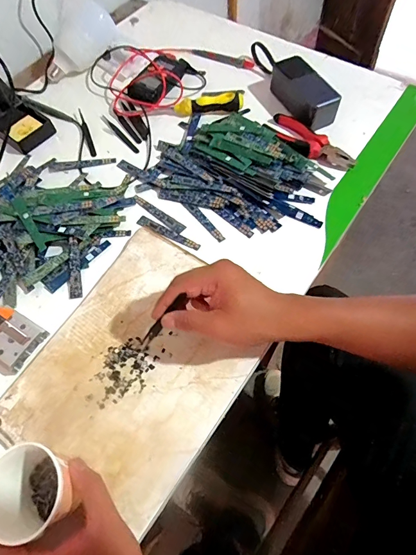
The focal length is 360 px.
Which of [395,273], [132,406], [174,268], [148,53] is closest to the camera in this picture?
[132,406]

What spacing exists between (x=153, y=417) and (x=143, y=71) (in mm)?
578

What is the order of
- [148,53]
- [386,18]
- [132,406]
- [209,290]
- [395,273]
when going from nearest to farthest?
[209,290] → [132,406] → [148,53] → [395,273] → [386,18]

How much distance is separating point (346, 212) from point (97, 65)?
2.071 feet

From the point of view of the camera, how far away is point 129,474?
1.187 ft

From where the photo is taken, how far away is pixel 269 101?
631mm

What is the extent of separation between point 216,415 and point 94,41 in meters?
0.689

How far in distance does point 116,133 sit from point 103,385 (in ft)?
1.366

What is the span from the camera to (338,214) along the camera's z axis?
89.1 centimetres

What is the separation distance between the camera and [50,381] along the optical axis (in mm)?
407

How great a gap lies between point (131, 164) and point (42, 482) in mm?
437

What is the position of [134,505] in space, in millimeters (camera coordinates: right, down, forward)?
(-71, 221, 348)

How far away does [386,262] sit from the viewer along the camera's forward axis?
1226 mm

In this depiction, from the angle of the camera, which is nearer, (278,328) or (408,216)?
(278,328)

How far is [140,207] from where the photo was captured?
53.0 centimetres

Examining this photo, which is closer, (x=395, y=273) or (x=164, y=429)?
(x=164, y=429)

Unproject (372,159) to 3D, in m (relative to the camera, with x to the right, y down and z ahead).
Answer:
(0.345, -0.248, 0.756)

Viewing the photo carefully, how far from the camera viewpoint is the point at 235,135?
1.800ft

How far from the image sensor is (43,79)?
0.673m

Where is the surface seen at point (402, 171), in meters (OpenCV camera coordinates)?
(0.756, -0.410, 1.396)

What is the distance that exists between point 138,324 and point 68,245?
157 millimetres

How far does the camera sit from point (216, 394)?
39.7cm

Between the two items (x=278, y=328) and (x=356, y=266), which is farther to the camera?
(x=356, y=266)
